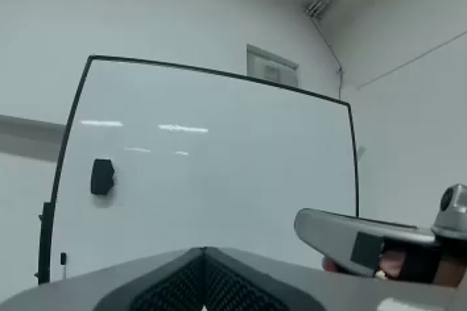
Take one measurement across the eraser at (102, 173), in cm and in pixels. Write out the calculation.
True span ≈ 12.0 cm
Edge pixels: (102, 158), (102, 197)
Apparent span = 197 - 158 = 39 px
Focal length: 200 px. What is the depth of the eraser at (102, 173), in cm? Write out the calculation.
Depth = focal length * true span / apparent span = 200 * 12.0 / 39 = 61.5 cm
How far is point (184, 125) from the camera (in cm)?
69.0
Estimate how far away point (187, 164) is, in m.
0.664
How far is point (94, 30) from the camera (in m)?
0.891
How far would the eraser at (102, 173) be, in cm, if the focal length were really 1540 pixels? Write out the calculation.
Depth = focal length * true span / apparent span = 1540 * 12.0 / 39 = 473.8 cm
